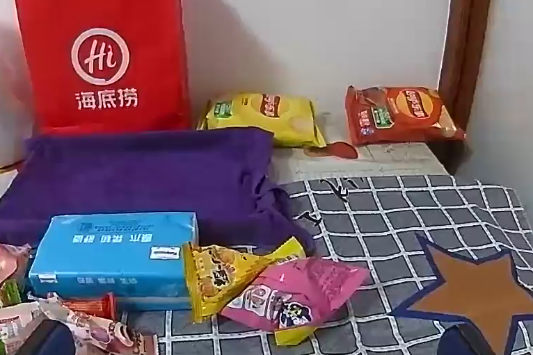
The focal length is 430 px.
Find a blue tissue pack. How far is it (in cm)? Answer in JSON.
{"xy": [129, 255], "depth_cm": 37.2}
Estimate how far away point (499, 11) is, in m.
0.567
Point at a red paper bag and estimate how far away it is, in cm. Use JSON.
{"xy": [102, 35], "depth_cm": 52.2}
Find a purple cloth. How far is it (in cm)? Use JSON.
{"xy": [207, 173], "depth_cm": 57.2}
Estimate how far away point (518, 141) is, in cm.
56.8
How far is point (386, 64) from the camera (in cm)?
70.6
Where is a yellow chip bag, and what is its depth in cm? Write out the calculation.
Pixel: (288, 117)
Endpoints: (205, 112), (316, 124)
Size in the image = √((316 - 205)² + (124 - 112)²) = 112 px
Actual size ≈ 17.1 cm
Depth = focal length · actual size / size in the image = 430 · 17.1 / 112 = 65.7 cm
